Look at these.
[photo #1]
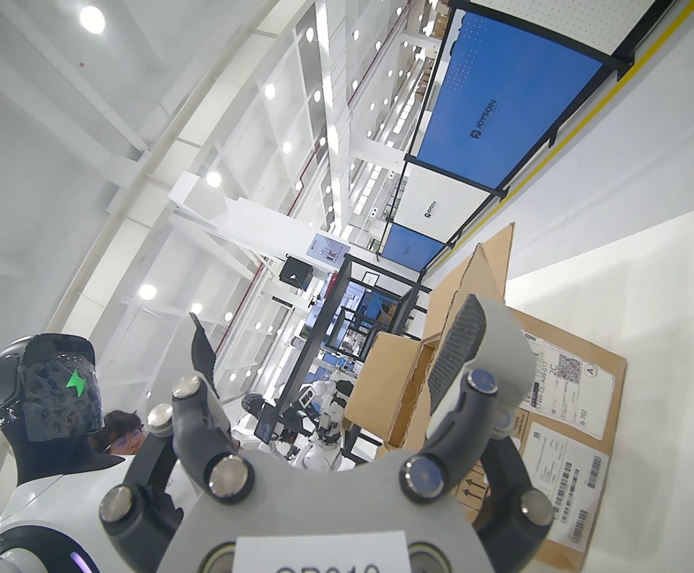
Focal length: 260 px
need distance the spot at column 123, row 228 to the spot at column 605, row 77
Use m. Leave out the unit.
5.45
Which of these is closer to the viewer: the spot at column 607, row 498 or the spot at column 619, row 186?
spot at column 607, row 498
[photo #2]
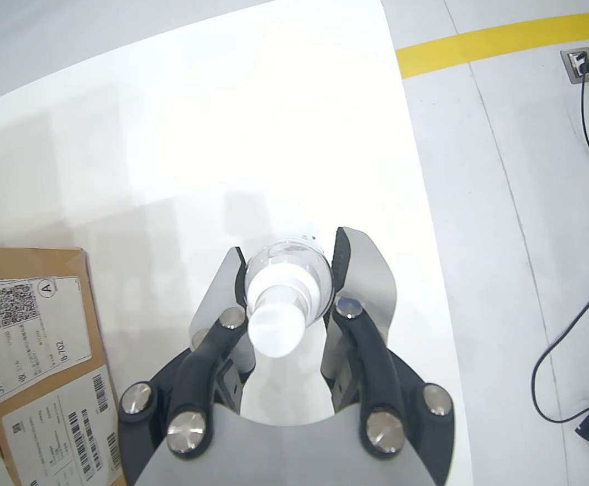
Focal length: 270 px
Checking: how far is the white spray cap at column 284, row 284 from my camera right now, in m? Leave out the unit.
0.09
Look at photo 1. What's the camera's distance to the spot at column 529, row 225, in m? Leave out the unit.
2.06
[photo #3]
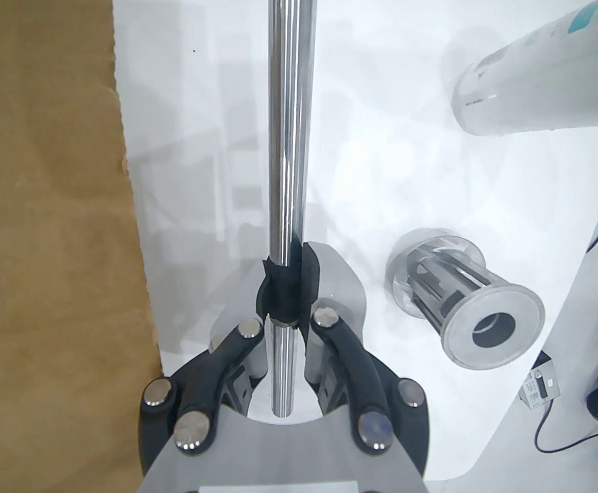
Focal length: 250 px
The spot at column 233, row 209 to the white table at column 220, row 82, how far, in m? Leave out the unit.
0.07
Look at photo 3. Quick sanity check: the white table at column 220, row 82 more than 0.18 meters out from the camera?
no
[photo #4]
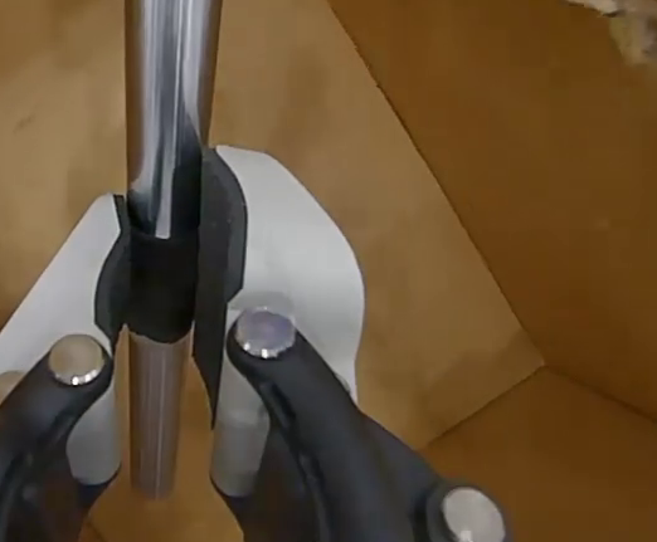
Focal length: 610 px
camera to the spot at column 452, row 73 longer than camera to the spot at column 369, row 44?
no
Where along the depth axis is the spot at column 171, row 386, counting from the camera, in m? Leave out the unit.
0.15
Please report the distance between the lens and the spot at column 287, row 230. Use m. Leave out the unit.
0.10
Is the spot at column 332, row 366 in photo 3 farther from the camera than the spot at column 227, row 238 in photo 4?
no
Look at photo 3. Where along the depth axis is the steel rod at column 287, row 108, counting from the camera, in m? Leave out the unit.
0.09
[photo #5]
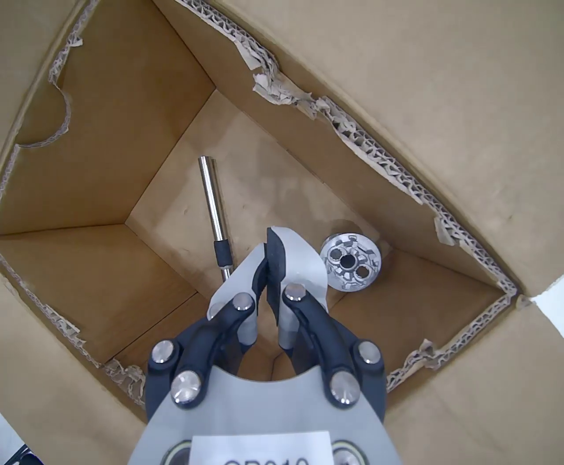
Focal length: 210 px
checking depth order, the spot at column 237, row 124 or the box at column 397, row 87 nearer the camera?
box at column 397, row 87
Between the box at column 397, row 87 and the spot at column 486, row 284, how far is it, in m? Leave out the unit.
0.13
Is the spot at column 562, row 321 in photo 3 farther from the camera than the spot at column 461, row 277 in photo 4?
yes
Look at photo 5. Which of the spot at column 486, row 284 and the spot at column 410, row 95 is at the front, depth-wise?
spot at column 410, row 95
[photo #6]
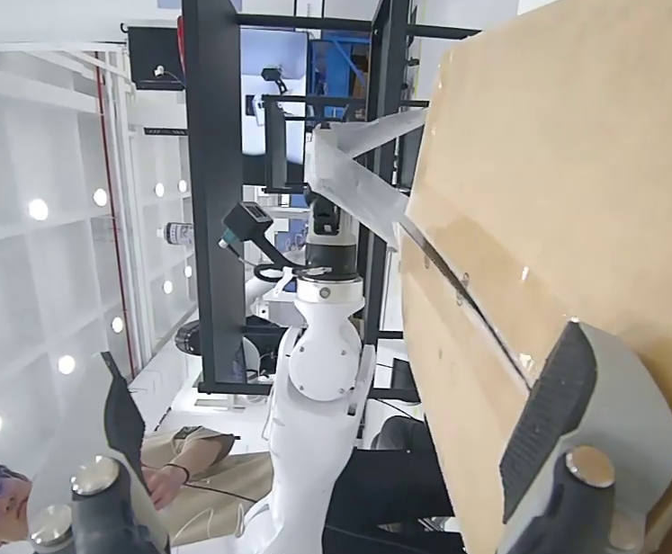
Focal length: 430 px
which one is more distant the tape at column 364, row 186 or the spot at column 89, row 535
tape at column 364, row 186
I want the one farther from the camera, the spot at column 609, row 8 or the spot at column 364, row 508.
spot at column 364, row 508
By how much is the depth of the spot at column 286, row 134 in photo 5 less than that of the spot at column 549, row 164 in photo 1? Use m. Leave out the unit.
1.92
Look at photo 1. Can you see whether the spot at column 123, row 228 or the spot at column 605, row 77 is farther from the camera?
spot at column 123, row 228
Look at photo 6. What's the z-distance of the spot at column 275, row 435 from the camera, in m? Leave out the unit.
0.50
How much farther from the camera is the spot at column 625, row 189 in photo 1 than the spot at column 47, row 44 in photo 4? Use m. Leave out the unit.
0.94
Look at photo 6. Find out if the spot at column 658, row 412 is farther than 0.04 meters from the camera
yes
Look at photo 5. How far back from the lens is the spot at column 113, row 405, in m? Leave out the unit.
0.15
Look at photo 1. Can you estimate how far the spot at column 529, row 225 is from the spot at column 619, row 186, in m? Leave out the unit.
0.84
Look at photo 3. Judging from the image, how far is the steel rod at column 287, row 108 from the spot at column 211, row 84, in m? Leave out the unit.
0.08
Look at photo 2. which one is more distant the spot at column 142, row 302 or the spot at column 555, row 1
spot at column 555, row 1
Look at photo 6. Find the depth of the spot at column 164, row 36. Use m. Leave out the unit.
3.24
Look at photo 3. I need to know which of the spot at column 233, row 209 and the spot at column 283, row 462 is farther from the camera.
spot at column 233, row 209
